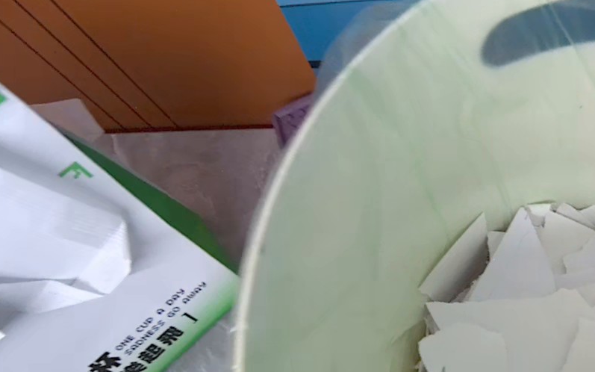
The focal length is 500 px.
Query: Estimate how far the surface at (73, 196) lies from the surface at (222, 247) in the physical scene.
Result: About 19.5cm.
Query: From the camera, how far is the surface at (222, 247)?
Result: About 54.5cm.
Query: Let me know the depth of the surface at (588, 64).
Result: About 21.8cm.
